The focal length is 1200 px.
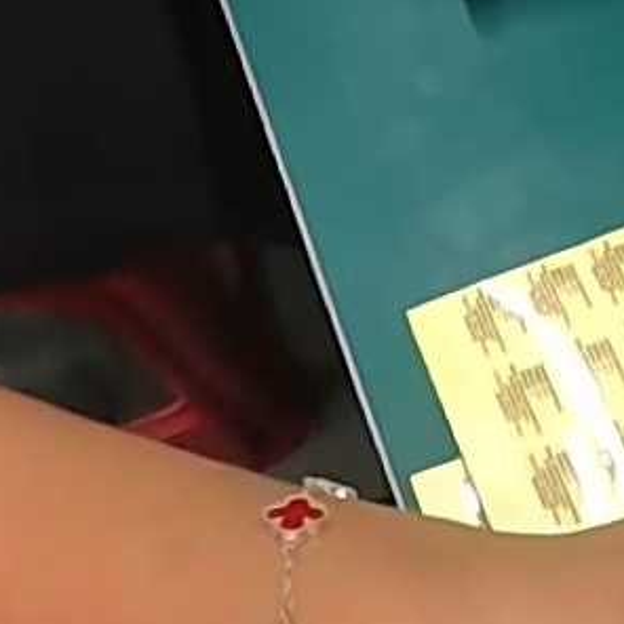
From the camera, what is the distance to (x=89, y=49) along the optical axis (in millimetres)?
576

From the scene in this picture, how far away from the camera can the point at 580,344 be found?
0.28 meters

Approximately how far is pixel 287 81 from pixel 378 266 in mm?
59

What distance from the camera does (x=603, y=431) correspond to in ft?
0.91

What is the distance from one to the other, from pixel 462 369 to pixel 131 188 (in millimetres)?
302

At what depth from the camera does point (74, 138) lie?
1.862 ft

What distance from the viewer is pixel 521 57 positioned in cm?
31.3

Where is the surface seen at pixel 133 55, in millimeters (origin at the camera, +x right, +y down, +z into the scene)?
(-83, -121, 576)

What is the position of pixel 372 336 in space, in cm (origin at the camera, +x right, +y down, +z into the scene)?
(1.5, 0.6, 29.5)

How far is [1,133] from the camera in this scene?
56.5 cm

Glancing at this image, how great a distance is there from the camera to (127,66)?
57.5 cm

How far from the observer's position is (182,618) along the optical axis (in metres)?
0.21

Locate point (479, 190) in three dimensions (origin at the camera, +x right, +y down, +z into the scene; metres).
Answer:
(0.042, -0.031, 0.302)

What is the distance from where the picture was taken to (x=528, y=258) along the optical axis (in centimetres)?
29.6

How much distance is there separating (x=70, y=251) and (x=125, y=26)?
10.9cm
